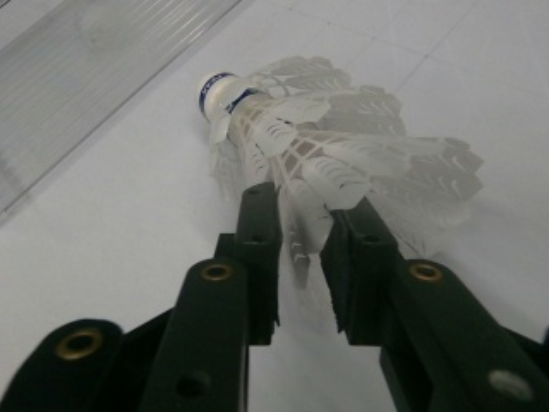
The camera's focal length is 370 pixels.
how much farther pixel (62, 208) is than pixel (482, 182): 5cm
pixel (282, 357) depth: 13cm
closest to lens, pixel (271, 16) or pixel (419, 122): pixel (419, 122)
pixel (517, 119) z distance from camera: 15cm
